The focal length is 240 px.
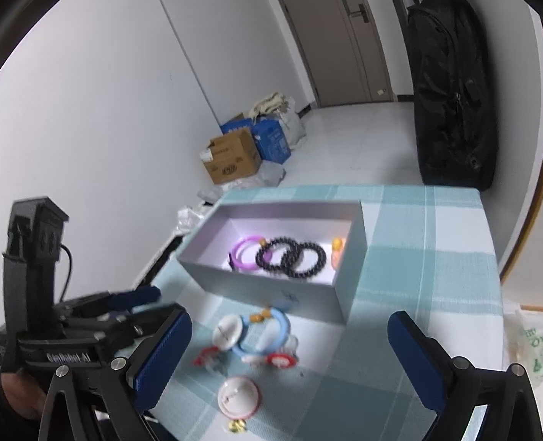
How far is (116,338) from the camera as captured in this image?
97 mm

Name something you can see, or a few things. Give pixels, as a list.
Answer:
- green-printed plastic bag (541, 349)

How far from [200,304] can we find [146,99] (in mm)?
1124

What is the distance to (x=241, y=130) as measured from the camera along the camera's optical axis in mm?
1186

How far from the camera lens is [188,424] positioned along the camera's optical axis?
0.144m

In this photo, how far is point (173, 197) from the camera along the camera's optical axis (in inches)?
45.24

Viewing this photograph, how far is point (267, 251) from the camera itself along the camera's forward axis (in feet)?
0.910

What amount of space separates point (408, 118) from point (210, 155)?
147.8 centimetres

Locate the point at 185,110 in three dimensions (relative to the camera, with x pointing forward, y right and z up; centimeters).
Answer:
(114.9, -48.3, 61.9)

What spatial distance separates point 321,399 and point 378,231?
0.610ft

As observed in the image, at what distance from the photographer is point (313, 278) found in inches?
9.04

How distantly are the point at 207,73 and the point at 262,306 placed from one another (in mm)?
1480

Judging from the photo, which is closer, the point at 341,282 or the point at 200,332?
the point at 341,282

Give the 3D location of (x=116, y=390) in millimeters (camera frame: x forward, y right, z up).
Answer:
(45, -49, -49)

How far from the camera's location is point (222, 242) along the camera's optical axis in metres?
0.303

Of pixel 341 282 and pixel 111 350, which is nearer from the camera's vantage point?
pixel 111 350

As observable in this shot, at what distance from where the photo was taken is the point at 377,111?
177.4cm

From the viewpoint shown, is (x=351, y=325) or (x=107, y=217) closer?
(x=351, y=325)
